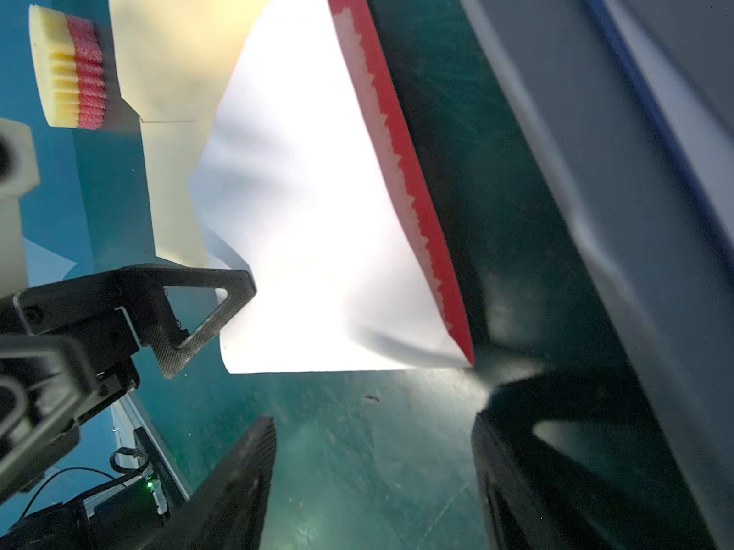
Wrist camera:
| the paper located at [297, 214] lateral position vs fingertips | left: 2.9 cm |
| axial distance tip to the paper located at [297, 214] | 6.0 cm |
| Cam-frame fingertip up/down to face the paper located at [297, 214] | up |
